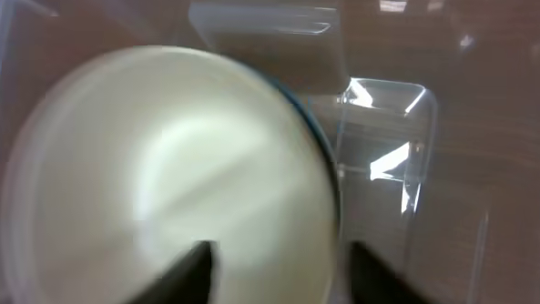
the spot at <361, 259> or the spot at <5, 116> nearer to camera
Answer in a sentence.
The spot at <361, 259> is closer.
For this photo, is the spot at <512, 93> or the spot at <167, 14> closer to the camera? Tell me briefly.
The spot at <512, 93>, it seems.
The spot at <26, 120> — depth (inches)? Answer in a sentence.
The spot at <26, 120> sits about 13.3 in away.
